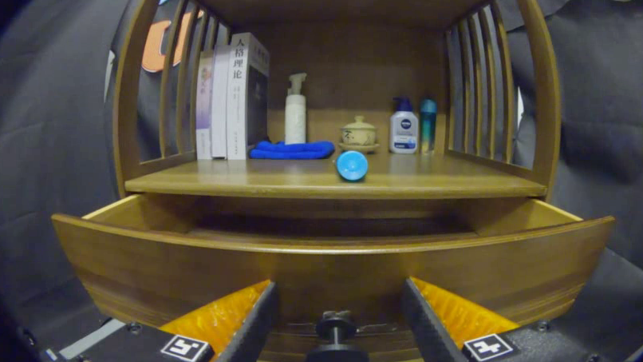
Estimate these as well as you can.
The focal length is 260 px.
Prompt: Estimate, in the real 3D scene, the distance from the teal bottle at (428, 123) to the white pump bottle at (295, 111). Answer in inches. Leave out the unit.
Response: 11.7

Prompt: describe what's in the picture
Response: A gripper faces a wooden shelf unit holding books, bottles, a blue cloth and a lidded pot, with an open drawer underneath.

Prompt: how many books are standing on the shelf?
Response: three

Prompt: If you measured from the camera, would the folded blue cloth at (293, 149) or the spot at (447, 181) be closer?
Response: spot at (447, 181)

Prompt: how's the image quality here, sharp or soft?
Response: a bit soft, low-res

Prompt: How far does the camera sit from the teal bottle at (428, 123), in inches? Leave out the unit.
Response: 20.9

